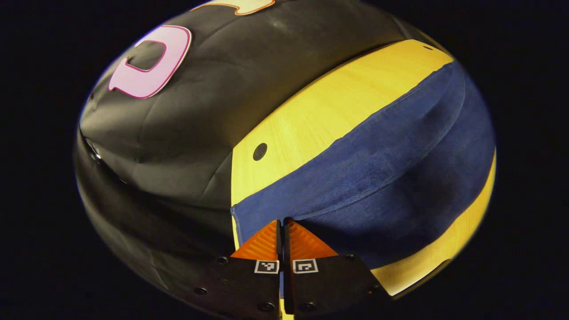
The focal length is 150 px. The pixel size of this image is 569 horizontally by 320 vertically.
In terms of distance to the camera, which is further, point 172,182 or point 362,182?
point 172,182

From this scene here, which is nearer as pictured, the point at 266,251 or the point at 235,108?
the point at 266,251

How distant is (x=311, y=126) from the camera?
11.56 inches

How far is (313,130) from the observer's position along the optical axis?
284mm

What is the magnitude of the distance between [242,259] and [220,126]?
0.424m

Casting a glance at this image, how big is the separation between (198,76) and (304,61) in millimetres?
278

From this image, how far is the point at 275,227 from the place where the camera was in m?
0.127

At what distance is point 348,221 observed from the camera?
0.149 m

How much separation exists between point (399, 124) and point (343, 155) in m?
0.107

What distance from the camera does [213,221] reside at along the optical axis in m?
0.586

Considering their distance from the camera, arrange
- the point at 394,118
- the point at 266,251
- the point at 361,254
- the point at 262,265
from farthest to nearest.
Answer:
the point at 394,118
the point at 361,254
the point at 266,251
the point at 262,265

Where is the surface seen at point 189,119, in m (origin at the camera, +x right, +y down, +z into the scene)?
(-0.274, -0.142, 0.327)

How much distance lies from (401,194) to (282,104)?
41.4cm

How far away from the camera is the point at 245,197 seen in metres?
0.330

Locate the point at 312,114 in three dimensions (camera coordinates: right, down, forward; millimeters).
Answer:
(66, -127, 309)

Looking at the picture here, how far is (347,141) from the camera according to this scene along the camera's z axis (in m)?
0.206

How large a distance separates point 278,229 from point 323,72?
457 millimetres

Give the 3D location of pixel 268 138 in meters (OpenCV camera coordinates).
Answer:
(-0.045, -0.076, 0.386)

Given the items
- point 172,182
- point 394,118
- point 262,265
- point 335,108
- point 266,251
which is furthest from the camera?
point 172,182

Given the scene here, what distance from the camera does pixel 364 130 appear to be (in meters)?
0.192

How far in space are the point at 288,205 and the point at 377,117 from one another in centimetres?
22.1

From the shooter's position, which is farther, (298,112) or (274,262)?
(298,112)

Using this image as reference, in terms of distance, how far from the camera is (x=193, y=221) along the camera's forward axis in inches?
20.20
